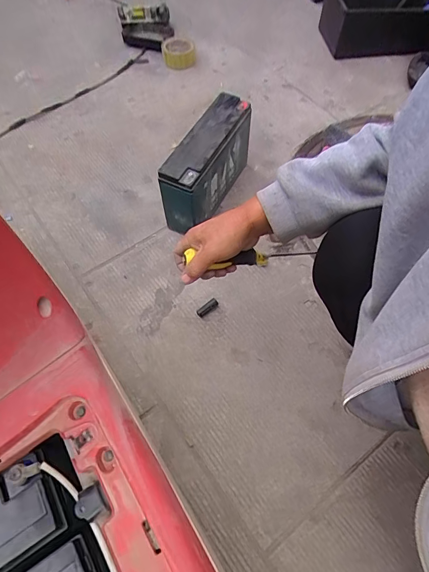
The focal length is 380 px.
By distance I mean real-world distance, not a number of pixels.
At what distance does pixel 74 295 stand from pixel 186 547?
0.57 m

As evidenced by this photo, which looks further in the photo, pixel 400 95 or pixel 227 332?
pixel 400 95

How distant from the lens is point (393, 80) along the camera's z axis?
1.12m

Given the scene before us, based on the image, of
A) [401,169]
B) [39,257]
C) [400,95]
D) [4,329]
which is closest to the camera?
[401,169]

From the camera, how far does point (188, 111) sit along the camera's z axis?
3.630ft

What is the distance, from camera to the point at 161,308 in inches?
29.86

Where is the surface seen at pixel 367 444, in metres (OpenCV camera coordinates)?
(0.250, 0.260, 0.628)

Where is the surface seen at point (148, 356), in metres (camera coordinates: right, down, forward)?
(-0.123, 0.131, 0.711)

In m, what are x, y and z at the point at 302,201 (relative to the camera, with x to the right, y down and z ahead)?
(0.100, -0.096, 0.435)

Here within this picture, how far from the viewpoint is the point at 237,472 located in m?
0.61

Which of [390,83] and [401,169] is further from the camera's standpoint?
[390,83]

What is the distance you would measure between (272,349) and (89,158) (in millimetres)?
650

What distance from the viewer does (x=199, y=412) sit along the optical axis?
25.98 inches

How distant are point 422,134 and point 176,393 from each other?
0.55 metres

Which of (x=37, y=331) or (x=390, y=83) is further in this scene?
(x=390, y=83)

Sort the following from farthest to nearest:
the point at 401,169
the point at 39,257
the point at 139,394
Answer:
the point at 39,257, the point at 139,394, the point at 401,169

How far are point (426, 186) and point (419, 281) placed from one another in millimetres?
64

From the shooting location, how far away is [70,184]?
923 mm

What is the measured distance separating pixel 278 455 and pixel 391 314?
0.42 metres

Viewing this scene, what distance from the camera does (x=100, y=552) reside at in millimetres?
318

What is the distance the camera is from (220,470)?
0.61m

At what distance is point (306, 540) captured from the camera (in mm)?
566

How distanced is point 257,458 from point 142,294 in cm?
36.9
